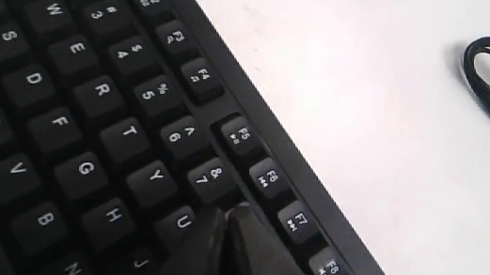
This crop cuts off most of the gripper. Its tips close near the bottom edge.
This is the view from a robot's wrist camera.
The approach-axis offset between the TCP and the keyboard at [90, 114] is 5.6 cm.
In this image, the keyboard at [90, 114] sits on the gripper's left.
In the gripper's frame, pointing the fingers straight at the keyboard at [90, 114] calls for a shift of 4.6 cm to the left and 2.3 cm up.
